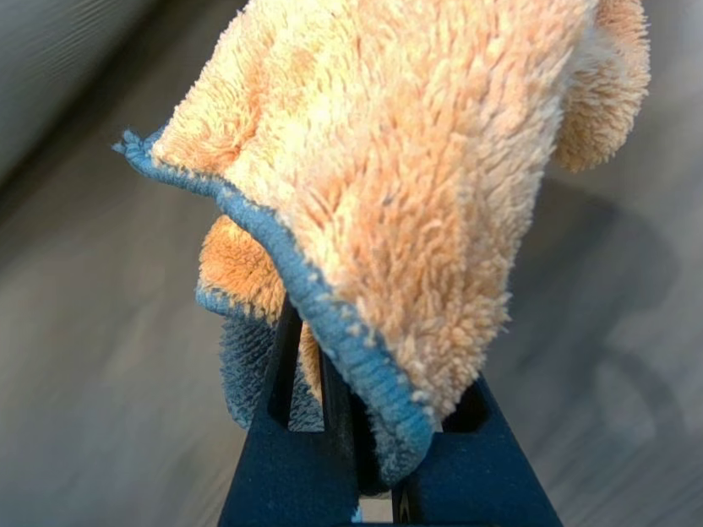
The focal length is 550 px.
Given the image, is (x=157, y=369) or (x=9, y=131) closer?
(x=9, y=131)

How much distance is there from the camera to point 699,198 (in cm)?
17.2

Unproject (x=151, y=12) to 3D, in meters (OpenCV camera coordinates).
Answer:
(-0.086, -0.107, 0.229)

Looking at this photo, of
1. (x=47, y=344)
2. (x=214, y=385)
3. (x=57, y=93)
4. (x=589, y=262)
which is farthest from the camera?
(x=47, y=344)

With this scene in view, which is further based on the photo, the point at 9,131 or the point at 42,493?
the point at 42,493

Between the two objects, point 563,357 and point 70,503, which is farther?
point 70,503

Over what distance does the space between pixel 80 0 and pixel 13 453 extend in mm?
417

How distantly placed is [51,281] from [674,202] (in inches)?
13.39

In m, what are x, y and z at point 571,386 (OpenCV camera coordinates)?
(0.083, 0.047, 0.209)

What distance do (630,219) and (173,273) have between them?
0.217m

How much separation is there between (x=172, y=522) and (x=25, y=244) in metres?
0.215

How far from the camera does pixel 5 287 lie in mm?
365

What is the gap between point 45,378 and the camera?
38.4 cm

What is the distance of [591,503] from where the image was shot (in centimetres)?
22.1

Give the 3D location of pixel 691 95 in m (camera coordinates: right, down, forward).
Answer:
(0.099, -0.049, 0.166)

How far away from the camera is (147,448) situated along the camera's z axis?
0.353m

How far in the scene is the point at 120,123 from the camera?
26.7cm

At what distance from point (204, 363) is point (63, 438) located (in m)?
0.190

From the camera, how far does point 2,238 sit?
34.9cm

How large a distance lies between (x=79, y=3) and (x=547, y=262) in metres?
0.201

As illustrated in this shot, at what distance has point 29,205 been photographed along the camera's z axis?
32.6 cm

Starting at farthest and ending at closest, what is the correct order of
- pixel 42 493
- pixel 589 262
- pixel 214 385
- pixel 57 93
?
pixel 42 493, pixel 214 385, pixel 57 93, pixel 589 262

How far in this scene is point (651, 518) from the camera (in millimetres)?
209
